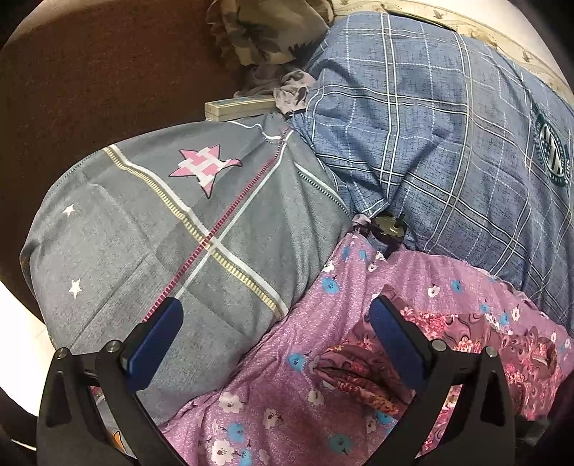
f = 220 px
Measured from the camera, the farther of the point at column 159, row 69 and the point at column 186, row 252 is the point at column 159, row 69.
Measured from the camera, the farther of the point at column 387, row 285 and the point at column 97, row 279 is the point at column 387, row 285.
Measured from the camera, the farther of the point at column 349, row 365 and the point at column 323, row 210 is the point at column 323, row 210.
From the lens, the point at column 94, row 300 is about 6 in away.
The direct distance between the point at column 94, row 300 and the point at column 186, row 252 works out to 4 in.
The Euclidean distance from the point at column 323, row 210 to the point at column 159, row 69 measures 15 in.
